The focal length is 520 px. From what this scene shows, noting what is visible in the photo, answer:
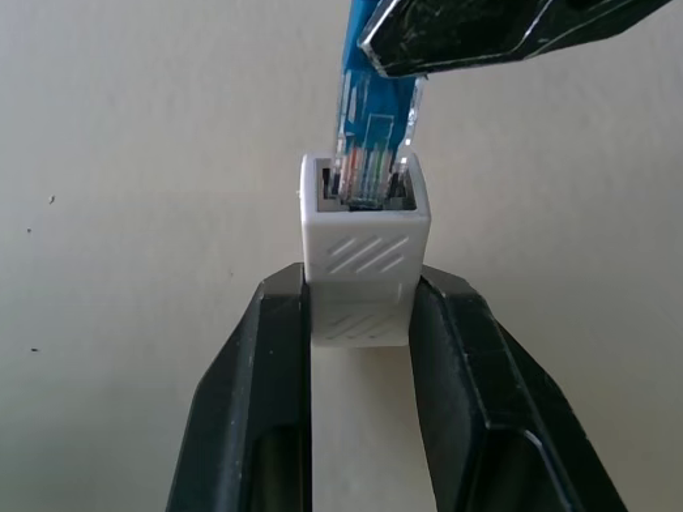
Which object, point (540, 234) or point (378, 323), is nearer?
point (378, 323)

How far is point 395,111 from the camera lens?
76mm

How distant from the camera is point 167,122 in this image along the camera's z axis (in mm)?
138

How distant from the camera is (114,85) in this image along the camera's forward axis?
0.473 ft

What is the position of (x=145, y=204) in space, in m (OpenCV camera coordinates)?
(-0.050, -0.013, 0.128)

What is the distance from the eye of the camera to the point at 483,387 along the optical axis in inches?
2.57

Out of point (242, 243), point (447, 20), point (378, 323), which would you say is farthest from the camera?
point (242, 243)

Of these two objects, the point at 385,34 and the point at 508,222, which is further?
the point at 508,222

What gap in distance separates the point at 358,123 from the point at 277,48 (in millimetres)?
83

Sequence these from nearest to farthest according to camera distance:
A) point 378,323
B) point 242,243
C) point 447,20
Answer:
1. point 447,20
2. point 378,323
3. point 242,243

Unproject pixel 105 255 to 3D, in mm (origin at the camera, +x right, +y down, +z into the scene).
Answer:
(-58, 0, 123)

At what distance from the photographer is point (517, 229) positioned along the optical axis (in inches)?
4.88

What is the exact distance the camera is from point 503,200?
0.127 metres

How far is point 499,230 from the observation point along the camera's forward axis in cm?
12.3

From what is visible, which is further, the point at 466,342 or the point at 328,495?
the point at 328,495

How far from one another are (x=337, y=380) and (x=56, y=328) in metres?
0.067

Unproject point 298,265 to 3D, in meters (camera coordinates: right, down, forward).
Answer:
(-0.008, 0.002, 0.094)

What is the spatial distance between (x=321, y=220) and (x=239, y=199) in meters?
0.052

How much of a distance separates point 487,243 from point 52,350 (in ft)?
0.338

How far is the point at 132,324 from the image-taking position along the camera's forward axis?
0.379 feet

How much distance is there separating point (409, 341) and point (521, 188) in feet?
0.181

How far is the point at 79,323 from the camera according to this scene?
116mm
